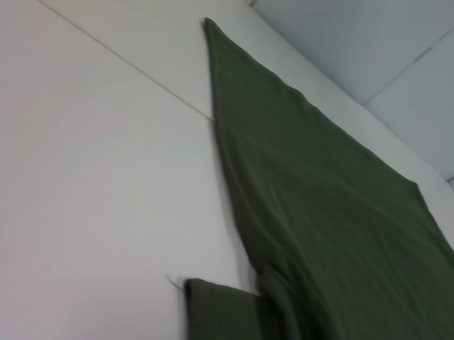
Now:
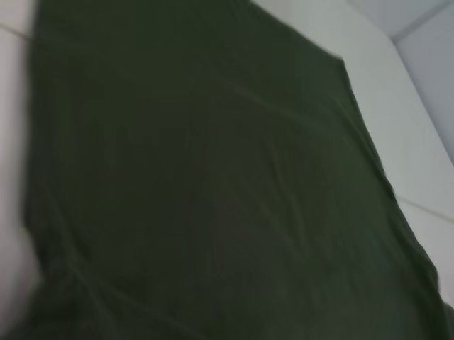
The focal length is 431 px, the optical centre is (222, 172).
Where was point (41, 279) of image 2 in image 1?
[263, 289]
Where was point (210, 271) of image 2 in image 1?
[370, 328]
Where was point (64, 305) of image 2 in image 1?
[282, 314]
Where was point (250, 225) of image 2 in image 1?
[389, 302]
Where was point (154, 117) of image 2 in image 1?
[304, 198]
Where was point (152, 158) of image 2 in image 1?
[310, 227]
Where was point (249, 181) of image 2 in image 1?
[379, 267]
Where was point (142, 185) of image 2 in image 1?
[308, 244]
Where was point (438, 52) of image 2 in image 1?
out of view
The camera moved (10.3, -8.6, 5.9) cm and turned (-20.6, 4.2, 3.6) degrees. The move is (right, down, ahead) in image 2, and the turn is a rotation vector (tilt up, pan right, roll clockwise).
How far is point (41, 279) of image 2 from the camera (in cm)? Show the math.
In image 1: (263, 289)
Lens distortion: small
Without the rotation = (263, 289) rotated by (20.6, -4.2, -3.6) degrees = (232, 129)
Shift in x = 232 - 41 = 191 px
Pixels from centre = 232 - 222 = 10 px
Depth = (focal length * move right - pixels from centre * move ahead) / shift = (431 * 10.3 - 10 * 5.9) / 191 = (4439.3 - 59) / 191 = 4380.3 / 191 = 22.9 cm
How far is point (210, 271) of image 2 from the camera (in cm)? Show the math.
In image 1: (370, 328)
Lens distortion: small
Without the rotation = (370, 328) rotated by (20.6, -4.2, -3.6) degrees = (332, 157)
Shift in x = 332 - 210 = 122 px
Pixels from centre = 332 - 222 = 110 px
Depth = (focal length * move right - pixels from centre * move ahead) / shift = (431 * 10.3 - 110 * 5.9) / 122 = (4439.3 - 649) / 122 = 3790.3 / 122 = 31.1 cm
